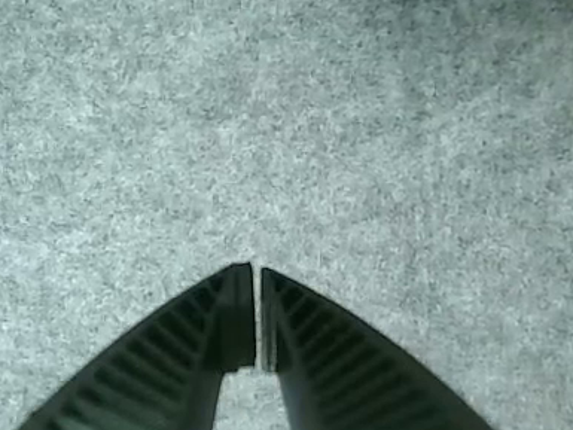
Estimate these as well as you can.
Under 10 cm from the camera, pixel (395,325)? no
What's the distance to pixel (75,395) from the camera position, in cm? 9.8 cm
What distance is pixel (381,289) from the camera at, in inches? 8.8 in
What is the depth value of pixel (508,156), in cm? 20.4 cm
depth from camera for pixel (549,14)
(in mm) 189 mm
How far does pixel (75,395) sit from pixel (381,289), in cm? 14.0 cm
